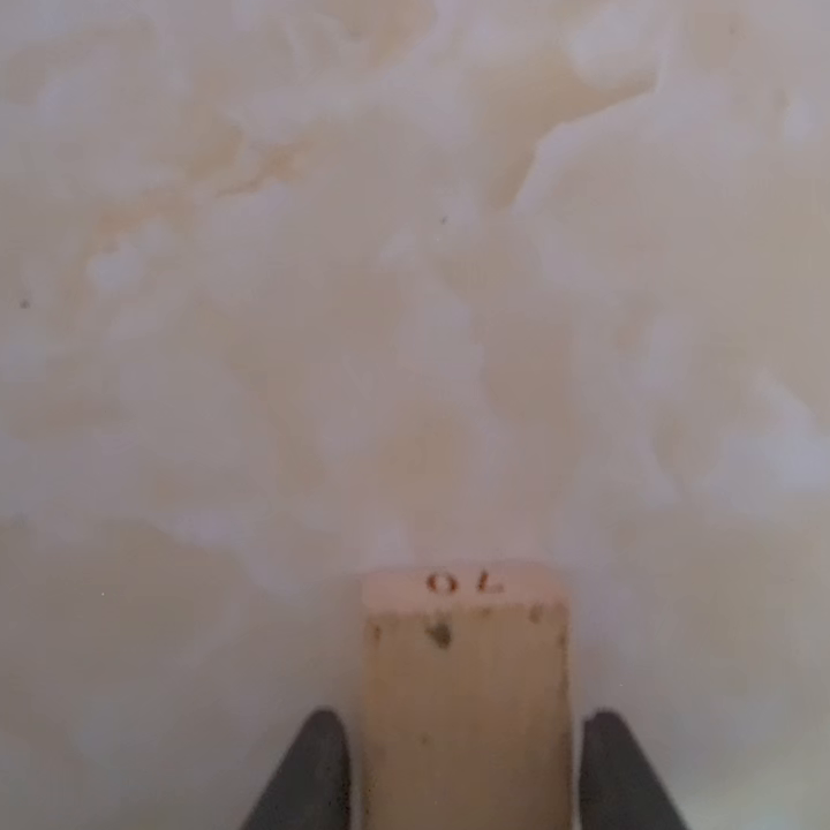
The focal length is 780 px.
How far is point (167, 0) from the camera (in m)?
0.099
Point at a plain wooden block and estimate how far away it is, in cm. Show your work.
Pixel: (469, 712)
Edge pixels: (362, 785), (572, 785)
Apparent size = 572 − 362 = 210 px
True size ≈ 2.3 cm
Distance from the camera = focal length × true size ÷ apparent size = 780 × 2.3 ÷ 210 = 8.5 cm
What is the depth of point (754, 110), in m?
0.109
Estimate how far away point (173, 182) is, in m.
0.099
